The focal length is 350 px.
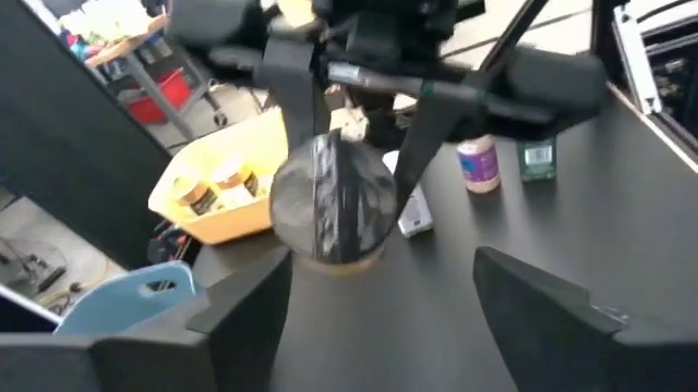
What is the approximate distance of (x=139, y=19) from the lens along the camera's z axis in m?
2.782

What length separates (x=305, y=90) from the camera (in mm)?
154

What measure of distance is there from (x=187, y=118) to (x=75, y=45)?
41.29 inches

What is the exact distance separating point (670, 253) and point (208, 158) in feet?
2.251

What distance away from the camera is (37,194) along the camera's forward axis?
4.404 feet

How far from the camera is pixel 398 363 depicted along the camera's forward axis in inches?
14.14

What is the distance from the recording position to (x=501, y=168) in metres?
0.494

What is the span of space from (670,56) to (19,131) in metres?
1.895

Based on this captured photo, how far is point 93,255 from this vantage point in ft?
8.834

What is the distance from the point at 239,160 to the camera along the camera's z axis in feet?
1.839

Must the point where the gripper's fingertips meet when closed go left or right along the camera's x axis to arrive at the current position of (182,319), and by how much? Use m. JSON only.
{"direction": "left", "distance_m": 0.040}

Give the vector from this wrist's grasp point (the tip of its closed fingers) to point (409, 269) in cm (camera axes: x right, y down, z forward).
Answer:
(6.0, 6.7, 32.3)

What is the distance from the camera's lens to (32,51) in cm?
135.7

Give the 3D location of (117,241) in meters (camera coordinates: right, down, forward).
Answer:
(-1.071, 0.191, 1.595)

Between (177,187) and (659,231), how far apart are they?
0.643m

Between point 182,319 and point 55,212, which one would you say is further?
point 55,212

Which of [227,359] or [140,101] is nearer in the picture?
[227,359]

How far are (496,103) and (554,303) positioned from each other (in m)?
0.116

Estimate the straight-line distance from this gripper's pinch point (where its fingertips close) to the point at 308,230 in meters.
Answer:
0.028

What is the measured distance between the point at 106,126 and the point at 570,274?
6.085 feet

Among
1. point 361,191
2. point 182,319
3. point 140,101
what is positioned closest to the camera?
point 182,319

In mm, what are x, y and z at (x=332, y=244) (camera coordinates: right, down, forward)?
(-7, 15, 117)

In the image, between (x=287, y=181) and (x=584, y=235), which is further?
(x=584, y=235)

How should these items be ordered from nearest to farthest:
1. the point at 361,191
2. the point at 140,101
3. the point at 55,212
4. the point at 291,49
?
1. the point at 361,191
2. the point at 291,49
3. the point at 55,212
4. the point at 140,101

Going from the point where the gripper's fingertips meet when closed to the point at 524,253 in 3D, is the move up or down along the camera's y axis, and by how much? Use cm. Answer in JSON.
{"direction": "down", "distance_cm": 4.1}

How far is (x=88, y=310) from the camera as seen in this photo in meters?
0.439

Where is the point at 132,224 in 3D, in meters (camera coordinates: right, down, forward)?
(-1.040, 0.120, 1.659)
